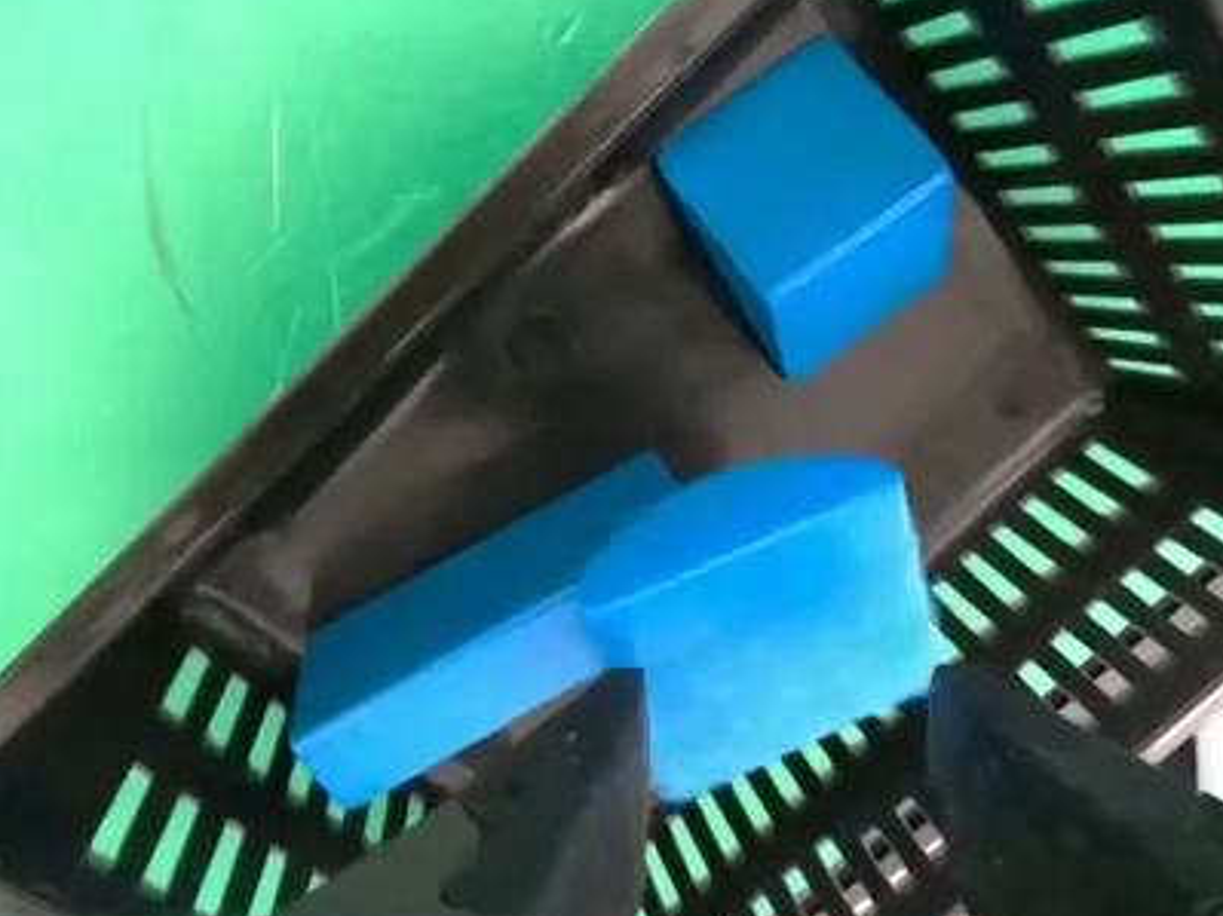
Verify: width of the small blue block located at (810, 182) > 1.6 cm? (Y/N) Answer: Y
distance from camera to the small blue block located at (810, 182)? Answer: 12.8 cm
